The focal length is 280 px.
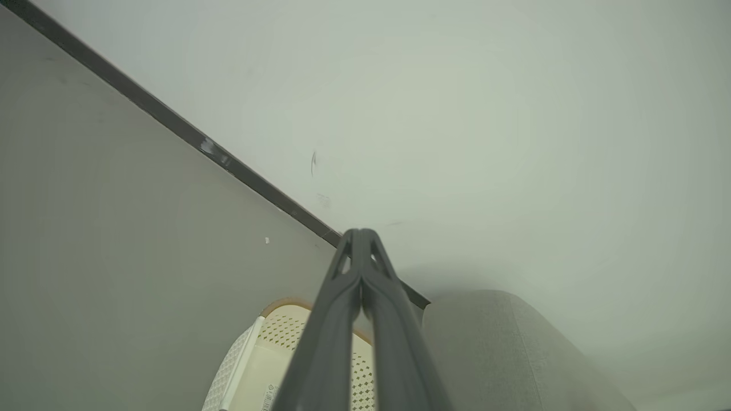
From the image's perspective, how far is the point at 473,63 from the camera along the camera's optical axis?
0.440 meters

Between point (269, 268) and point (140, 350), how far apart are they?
255mm

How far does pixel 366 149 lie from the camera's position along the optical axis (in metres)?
0.561

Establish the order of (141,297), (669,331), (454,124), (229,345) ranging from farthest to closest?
(669,331), (454,124), (229,345), (141,297)

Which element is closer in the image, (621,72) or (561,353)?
(621,72)

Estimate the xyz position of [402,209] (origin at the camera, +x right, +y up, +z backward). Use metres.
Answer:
(0.079, 0.020, -0.648)

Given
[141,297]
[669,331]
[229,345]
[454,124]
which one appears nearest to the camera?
[141,297]

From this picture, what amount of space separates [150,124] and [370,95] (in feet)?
1.501

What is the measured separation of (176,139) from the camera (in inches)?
22.73

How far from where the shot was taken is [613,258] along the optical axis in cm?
65.6

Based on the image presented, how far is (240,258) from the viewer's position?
0.546 m

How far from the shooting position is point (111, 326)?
354 mm

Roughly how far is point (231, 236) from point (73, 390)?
318 millimetres

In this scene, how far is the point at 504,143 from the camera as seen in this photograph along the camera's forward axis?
517 mm

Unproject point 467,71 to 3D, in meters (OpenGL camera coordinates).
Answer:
(0.162, 0.241, -0.448)

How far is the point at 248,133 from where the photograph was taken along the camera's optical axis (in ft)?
1.877

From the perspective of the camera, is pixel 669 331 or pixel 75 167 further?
pixel 669 331

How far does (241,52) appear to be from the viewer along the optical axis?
0.471 m

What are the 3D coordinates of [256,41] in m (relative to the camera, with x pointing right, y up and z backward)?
(-0.191, 0.300, -0.458)

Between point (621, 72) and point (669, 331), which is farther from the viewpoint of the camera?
point (669, 331)

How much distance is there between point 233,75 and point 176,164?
21.6cm

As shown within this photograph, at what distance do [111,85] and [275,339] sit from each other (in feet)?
1.977

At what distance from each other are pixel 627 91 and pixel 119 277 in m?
0.844
